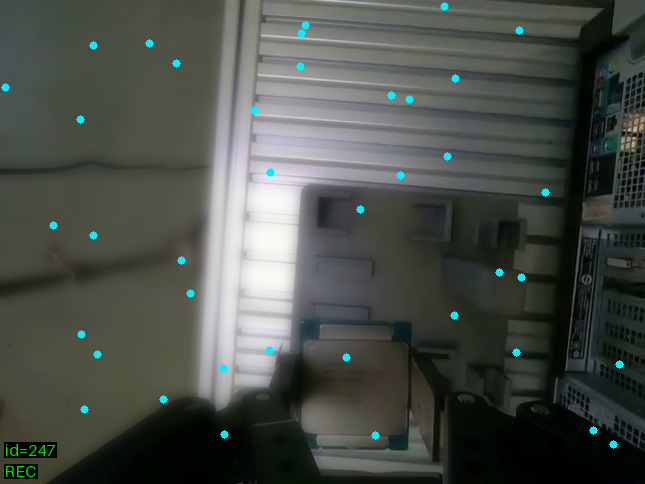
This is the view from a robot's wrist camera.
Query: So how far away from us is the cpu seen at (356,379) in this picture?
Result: 158 millimetres
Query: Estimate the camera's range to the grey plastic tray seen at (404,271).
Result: 400 millimetres
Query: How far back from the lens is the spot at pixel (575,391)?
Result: 370 millimetres
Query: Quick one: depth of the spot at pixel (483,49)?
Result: 394 millimetres
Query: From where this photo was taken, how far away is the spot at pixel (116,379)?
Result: 1276 millimetres
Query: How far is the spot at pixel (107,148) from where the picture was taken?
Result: 1238 millimetres
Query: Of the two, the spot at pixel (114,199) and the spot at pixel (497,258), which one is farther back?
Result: The spot at pixel (114,199)
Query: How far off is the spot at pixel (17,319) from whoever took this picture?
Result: 1267 millimetres
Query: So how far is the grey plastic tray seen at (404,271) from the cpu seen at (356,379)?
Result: 252 millimetres
